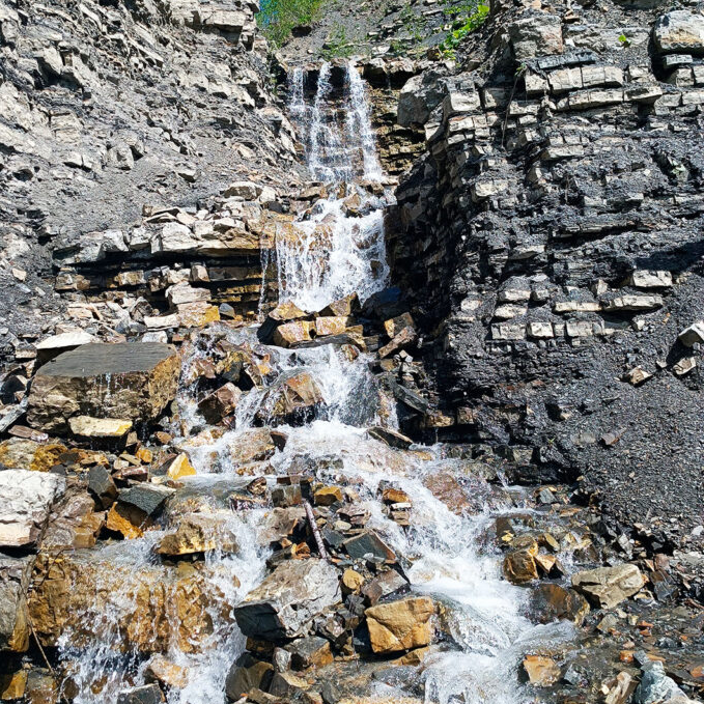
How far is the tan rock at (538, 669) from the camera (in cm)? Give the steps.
Opposite edges: (521, 670), (561, 670)
Real size ≈ 26.0 cm
Size in the image = 561 − 521 = 40 px
Focal length ≈ 640 px
Distance from the camera = focal length × real size / size in the image = 640 × 26.0 / 40 = 416.0 cm
